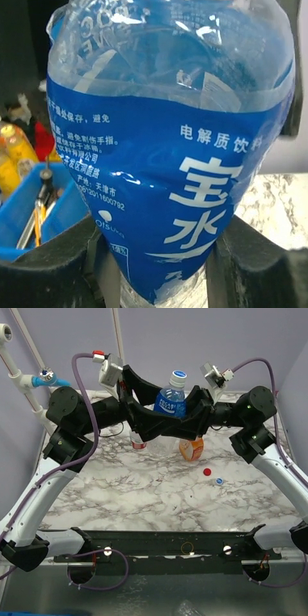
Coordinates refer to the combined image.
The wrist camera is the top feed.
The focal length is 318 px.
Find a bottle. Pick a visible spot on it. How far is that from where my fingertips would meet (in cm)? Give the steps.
Where the fingertips would meet: pixel (168, 193), depth ~ 14.9 cm
Bottle: pixel (171, 134), depth ~ 6.8 cm
Ahead = object depth - fingertip depth = 6.8 - 14.9 = -8.1 cm
Right of the fingertips ~ 0.4 cm
Down from the fingertips ~ -2.3 cm
Distance = sqrt(ahead**2 + right**2 + down**2) = sqrt((-8.1)**2 + 0.4**2 + (-2.3)**2) = 8.4 cm
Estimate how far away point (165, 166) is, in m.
0.070
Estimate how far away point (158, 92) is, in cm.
6.6
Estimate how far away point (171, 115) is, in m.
0.067
